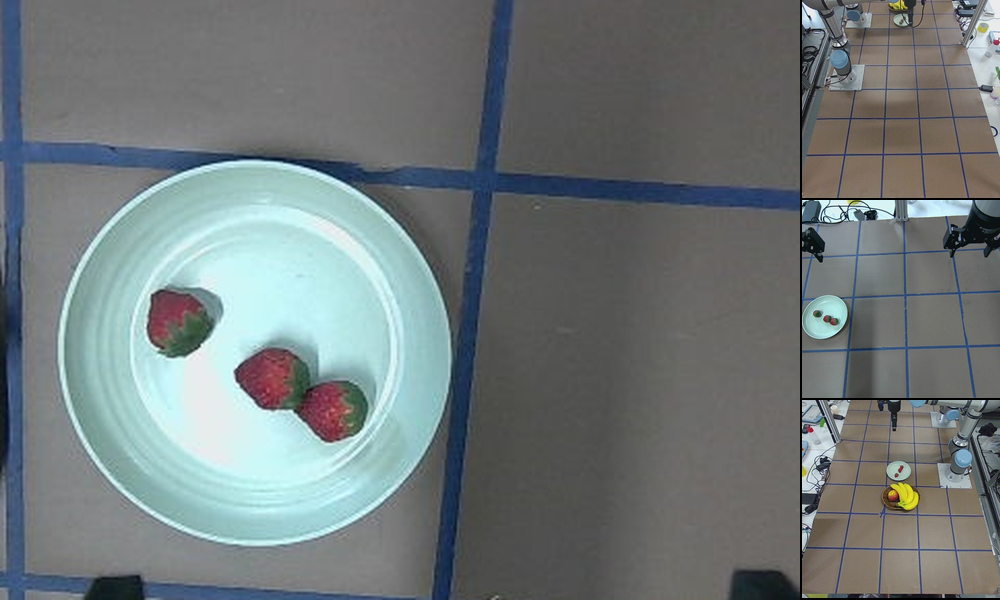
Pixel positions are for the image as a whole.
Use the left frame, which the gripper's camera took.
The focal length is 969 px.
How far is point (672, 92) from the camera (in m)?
0.472
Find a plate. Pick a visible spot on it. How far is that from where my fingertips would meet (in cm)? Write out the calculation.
Where the fingertips would meet: at (435, 593), depth ≈ 15.9 cm
Plate: at (122, 444), depth ≈ 50.3 cm
Forward = object depth - fingertip depth = 50.3 - 15.9 = 34.4 cm
Right of the fingertips ≈ -13.7 cm
Down from the fingertips ≈ 0.6 cm
Distance = sqrt(forward^2 + right^2 + down^2) = sqrt(34.4^2 + (-13.7)^2 + 0.6^2) = 37.0 cm
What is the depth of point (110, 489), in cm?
52.8
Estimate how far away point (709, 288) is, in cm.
49.5
